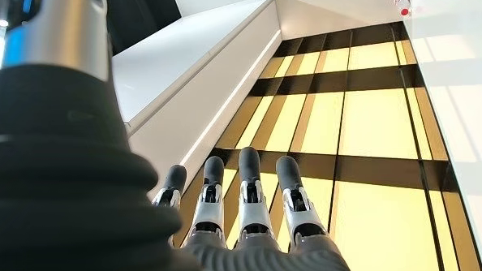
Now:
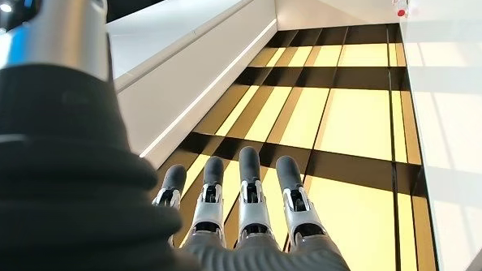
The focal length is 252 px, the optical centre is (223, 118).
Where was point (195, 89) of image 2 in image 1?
[214, 106]
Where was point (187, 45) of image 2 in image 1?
[203, 66]
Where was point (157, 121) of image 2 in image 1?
[182, 141]
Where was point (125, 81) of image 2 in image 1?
[151, 109]
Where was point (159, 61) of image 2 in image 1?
[180, 84]
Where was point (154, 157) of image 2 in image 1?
hidden
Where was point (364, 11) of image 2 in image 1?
[367, 13]
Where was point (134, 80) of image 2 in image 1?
[160, 106]
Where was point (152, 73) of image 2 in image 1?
[174, 97]
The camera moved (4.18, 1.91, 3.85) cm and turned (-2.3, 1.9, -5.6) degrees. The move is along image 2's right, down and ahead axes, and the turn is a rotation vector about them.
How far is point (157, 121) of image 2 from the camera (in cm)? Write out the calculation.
In image 1: (182, 141)
Lens distortion: small
With the camera's turn undone = (182, 141) rotated by (2.3, -1.9, 5.6) degrees = (172, 126)
Shift in x = 172 - 157 = 15 px
Pixels from centre = 172 - 223 = -51 px
Depth = (focal length * move right - pixels from centre * move ahead) / shift = (252 * 4.18 - (-51) * 3.85) / 15 = (1053.36 - (-196.35)) / 15 = 1249.71 / 15 = 83.3 cm
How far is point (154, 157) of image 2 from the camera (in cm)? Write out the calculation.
In image 1: hidden, so can't triangulate
Depth ≈ 82.0 cm
